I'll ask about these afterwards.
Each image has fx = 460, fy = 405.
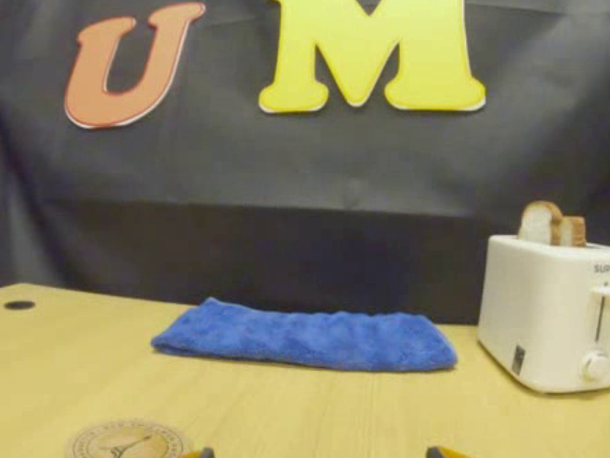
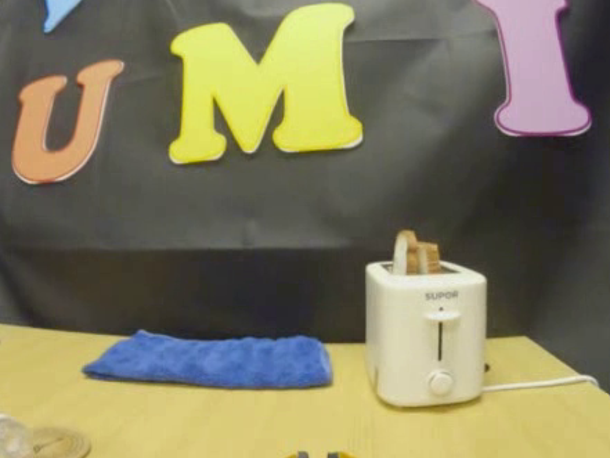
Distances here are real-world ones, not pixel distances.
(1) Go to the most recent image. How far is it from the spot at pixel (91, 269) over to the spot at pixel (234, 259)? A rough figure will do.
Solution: ~309 mm
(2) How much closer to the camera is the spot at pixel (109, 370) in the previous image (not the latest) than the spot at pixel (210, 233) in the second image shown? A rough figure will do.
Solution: 337 mm
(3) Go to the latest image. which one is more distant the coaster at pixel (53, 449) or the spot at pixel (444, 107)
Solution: the spot at pixel (444, 107)
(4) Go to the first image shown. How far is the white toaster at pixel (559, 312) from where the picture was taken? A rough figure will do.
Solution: ~356 mm
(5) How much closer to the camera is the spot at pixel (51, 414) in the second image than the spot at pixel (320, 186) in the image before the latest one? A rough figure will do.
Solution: 248 mm
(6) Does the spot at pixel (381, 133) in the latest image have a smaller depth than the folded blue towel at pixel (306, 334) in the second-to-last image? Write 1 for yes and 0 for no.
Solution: 0
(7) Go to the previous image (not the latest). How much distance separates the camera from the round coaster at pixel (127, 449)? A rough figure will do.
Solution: ~249 mm
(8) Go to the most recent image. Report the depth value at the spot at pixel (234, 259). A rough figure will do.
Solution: ~726 mm
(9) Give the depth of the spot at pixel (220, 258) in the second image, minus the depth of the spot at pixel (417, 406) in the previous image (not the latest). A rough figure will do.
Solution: 374 mm
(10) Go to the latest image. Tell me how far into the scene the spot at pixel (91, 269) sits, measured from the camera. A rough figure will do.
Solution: ~788 mm
